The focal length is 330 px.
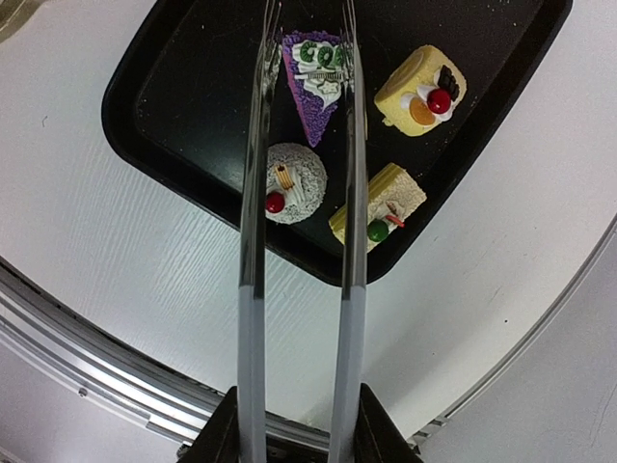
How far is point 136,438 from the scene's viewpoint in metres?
0.335

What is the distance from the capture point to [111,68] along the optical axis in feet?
0.646

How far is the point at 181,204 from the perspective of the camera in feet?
0.785

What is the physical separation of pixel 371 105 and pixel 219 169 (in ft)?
0.387

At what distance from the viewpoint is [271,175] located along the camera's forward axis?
20.4 cm

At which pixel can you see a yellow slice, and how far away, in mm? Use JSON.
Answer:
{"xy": [382, 205], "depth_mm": 211}

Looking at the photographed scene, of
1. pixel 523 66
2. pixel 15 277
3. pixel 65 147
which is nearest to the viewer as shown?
pixel 523 66

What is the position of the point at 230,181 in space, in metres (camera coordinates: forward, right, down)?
(0.235, -0.051, -0.036)

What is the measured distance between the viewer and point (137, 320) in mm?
278

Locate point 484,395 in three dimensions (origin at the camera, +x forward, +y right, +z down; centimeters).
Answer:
(36.9, 25.0, 22.5)

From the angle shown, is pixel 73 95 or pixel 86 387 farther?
pixel 86 387

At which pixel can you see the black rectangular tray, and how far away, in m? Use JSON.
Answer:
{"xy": [174, 86], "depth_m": 0.206}

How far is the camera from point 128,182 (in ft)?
0.755

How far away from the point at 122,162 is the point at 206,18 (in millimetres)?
123

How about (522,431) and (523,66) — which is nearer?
(523,66)

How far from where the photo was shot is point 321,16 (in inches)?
7.65

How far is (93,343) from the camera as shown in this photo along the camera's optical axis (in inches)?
11.10

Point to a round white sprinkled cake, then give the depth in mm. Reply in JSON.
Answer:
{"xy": [294, 180], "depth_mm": 205}

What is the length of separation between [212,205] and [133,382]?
226mm

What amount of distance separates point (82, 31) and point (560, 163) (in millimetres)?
424
